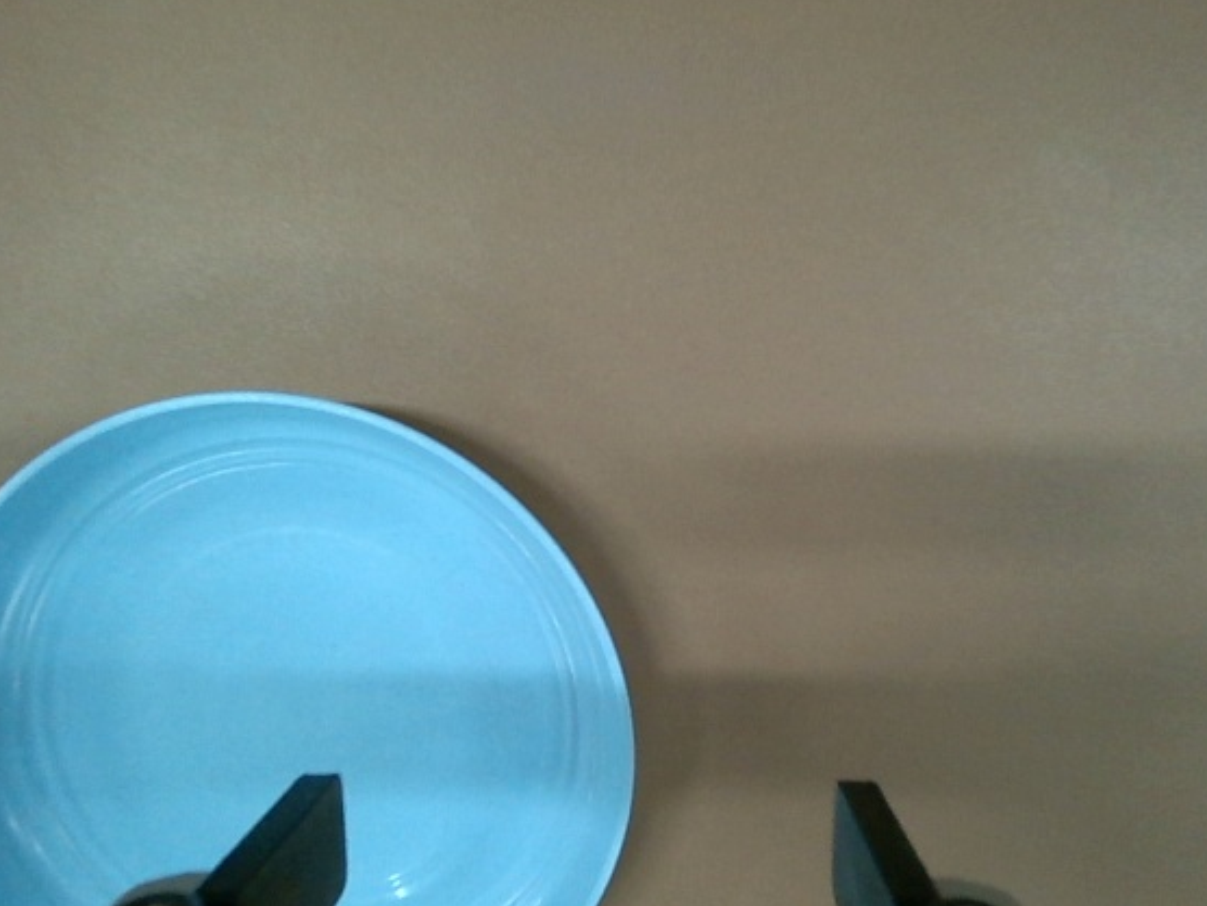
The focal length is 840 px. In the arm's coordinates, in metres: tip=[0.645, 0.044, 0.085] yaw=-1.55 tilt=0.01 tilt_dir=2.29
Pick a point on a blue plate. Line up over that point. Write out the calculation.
Blue plate: pixel (229, 594)
Spot straight below the gripper: (613, 682)
Gap right in the image ≈ -0.113 m
Gap up in the image ≈ 0.022 m
Image right, in the arm's axes = (cos(yaw), sin(yaw)) = (cos(-1.55), sin(-1.55)) = (0.021, -1.000)
Image up, in the arm's axes = (-sin(yaw), cos(yaw)) = (1.000, 0.021)
Move = gap right × image right + gap up × image up = -0.113 × (0.021, -1.000) + 0.022 × (1.000, 0.021) = (0.020, 0.113) m
Target = tip + move = (0.645, 0.044) + (0.020, 0.113) = (0.665, 0.157) m
Length of the move = √(0.020² + 0.113²) = 0.115 m
Lined up before moving (within 0.02 m)? 0.115 ≥ 0.02, so no
